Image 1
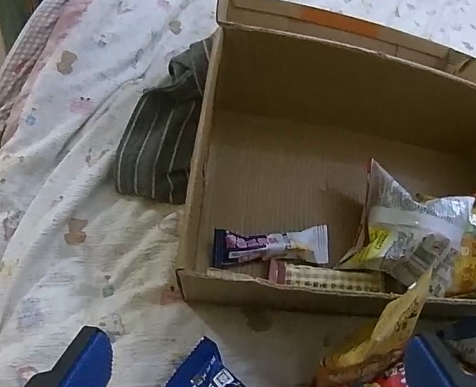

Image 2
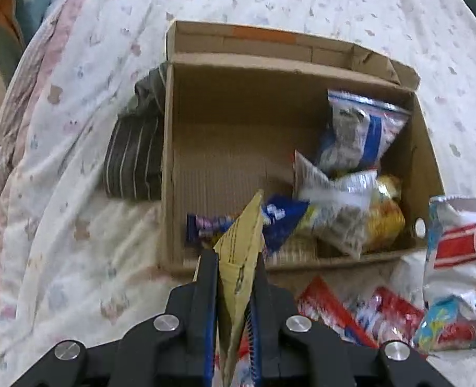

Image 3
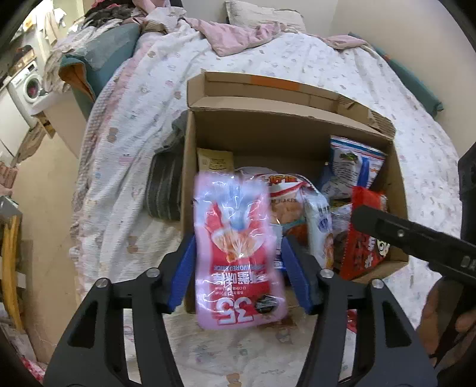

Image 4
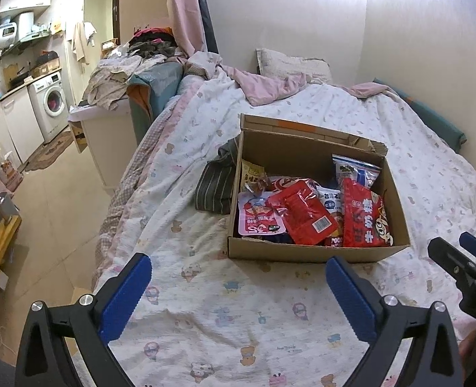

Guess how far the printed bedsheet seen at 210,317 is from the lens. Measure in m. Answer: 0.224
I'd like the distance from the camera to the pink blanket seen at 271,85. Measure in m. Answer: 0.863
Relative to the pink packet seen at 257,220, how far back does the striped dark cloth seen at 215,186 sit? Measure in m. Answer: 0.093
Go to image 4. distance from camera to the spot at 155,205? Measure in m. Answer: 0.370
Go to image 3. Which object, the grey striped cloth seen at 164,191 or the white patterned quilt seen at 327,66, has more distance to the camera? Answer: white patterned quilt
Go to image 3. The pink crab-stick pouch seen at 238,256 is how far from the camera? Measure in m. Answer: 0.107
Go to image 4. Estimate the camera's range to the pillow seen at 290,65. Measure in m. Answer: 1.312
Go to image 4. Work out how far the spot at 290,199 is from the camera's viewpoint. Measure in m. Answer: 0.291
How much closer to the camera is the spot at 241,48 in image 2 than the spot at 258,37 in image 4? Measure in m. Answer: 0.836
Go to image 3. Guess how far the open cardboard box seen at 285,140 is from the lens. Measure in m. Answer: 0.215
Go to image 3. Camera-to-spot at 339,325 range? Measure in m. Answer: 0.044
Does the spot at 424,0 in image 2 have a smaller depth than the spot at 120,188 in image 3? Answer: Nope.
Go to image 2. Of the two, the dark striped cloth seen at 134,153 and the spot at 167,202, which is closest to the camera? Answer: spot at 167,202
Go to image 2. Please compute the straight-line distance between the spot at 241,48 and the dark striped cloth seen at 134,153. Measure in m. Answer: 0.227
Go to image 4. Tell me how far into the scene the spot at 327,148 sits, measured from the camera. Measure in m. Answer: 0.325
